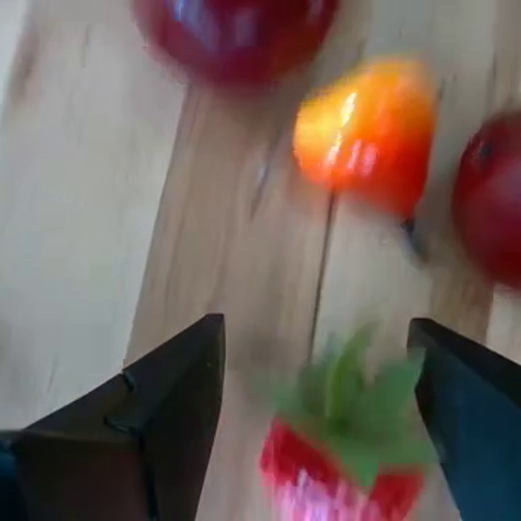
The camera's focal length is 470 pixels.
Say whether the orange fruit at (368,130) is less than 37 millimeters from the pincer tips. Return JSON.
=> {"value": false}
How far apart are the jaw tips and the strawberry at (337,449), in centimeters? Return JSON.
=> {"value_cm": 2.7}
